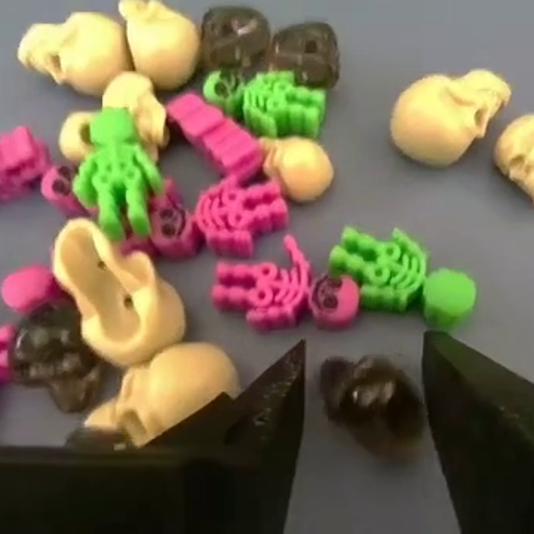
The distance from the fingertips to the cream skull seen at column 530, row 163 is 7 centimetres.
